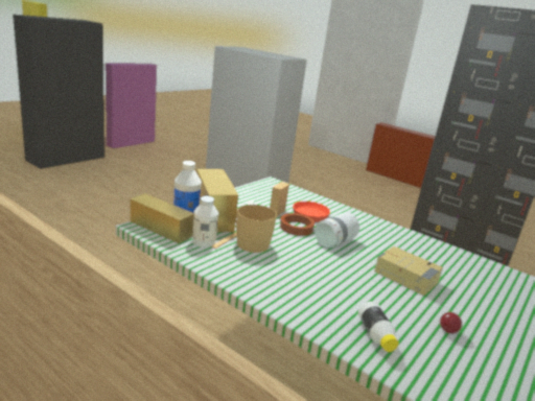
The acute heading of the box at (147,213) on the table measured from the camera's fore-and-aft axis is 60°.
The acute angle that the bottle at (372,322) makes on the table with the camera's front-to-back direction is 14°.
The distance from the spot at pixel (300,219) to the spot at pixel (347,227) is 169 millimetres.
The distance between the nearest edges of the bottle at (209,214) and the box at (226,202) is 19 millimetres.
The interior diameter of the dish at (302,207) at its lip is 109 millimetres.
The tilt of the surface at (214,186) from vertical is 90°.
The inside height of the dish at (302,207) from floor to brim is 18 millimetres.
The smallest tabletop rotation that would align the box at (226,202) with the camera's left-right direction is 73°.
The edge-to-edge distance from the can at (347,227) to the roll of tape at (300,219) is 31 millimetres.
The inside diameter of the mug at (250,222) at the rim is 97 millimetres.
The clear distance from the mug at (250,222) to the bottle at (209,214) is 46 millimetres.
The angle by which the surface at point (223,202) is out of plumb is 0°.
